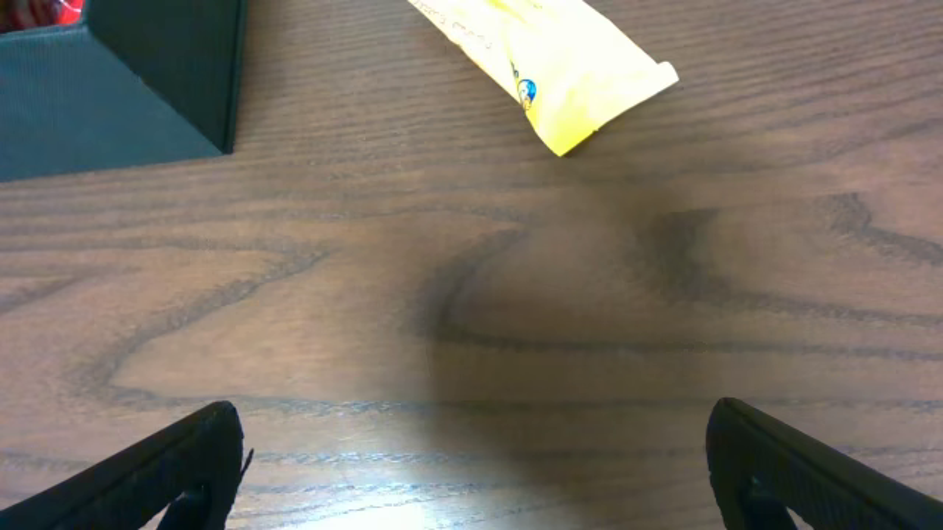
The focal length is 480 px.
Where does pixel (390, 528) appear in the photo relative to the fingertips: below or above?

Pixel (390, 528) appears below the fingertips in the photo.

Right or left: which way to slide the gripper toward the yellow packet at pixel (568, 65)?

Confirmed: right.

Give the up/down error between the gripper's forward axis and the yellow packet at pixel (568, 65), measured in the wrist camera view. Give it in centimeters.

Shift 6.4 cm up to line up.

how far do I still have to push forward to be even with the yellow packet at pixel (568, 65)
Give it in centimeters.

13.0 cm.

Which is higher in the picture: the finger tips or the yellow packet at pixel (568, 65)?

The yellow packet at pixel (568, 65) is higher in the picture.

